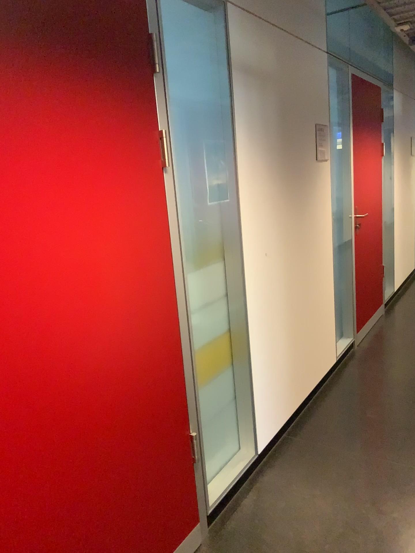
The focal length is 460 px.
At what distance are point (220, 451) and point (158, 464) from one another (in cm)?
63

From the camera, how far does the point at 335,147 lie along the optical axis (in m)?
3.19

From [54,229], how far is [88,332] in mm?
318

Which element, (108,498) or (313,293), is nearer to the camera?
(108,498)

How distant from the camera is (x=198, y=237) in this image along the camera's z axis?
80.4 inches

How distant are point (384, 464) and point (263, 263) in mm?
1147

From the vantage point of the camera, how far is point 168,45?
1.70 meters

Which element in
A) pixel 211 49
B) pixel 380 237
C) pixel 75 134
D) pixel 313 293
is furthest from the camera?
pixel 380 237

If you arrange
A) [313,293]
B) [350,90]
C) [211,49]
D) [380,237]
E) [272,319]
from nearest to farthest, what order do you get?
[211,49]
[272,319]
[313,293]
[350,90]
[380,237]

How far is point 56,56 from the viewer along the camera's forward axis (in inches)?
47.0

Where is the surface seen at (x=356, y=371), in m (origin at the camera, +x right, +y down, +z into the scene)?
(1.08, 0.73, 3.30)

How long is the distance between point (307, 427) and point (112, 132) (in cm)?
201

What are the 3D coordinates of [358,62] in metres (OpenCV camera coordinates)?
(1.18, -1.62, 3.58)

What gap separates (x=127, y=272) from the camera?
1460 millimetres

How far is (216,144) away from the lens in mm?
2066

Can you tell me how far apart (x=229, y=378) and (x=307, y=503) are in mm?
638

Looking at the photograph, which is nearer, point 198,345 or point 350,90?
point 198,345

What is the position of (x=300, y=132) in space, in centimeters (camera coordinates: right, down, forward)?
(54, -79, 262)

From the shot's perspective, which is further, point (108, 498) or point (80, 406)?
point (108, 498)

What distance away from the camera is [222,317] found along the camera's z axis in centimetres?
215

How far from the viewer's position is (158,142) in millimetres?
1549

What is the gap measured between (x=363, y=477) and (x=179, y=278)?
1.35 meters

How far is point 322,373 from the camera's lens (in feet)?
10.1
